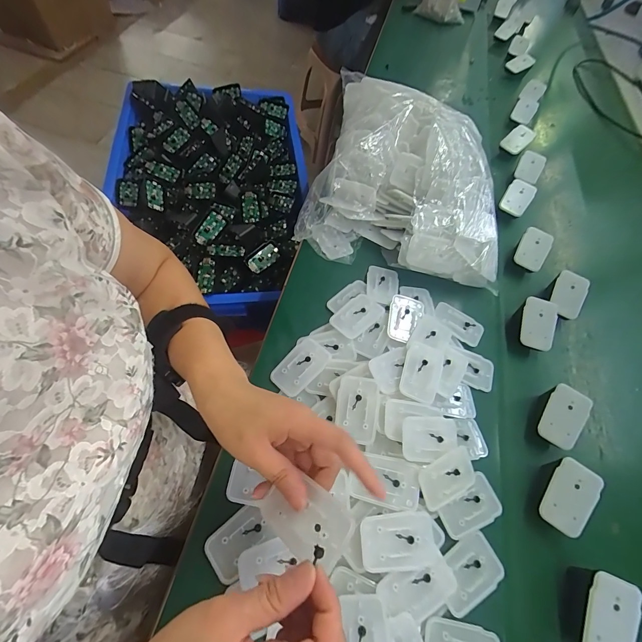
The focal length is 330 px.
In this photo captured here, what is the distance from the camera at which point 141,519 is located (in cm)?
30.0

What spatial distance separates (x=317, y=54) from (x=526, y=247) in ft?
4.063

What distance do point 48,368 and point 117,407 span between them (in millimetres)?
55

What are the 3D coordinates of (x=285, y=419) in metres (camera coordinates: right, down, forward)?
(-0.025, 0.070, 0.234)

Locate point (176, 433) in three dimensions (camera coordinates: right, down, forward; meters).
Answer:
(-0.156, 0.121, 0.356)

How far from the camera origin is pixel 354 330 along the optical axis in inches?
16.16

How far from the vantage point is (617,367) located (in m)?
0.454

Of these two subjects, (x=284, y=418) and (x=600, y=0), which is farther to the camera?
(x=600, y=0)

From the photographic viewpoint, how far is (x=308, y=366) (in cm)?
38.7

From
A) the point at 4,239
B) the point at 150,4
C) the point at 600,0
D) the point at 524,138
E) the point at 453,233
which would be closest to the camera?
the point at 4,239

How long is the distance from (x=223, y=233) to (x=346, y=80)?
1.074ft

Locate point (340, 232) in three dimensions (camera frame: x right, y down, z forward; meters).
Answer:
(0.029, -0.132, 0.492)

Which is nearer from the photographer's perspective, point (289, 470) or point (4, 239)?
point (4, 239)

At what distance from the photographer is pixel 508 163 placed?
2.093 feet

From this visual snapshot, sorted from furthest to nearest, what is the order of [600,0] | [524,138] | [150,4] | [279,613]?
[150,4], [600,0], [524,138], [279,613]

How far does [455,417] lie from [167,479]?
31.3cm

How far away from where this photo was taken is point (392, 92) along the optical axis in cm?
48.2

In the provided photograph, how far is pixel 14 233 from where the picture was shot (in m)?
0.168

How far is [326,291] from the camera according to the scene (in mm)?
457

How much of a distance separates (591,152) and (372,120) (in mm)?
644

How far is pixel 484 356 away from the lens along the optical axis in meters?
0.426

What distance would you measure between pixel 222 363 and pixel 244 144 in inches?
24.77

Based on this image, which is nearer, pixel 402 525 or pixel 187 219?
pixel 402 525
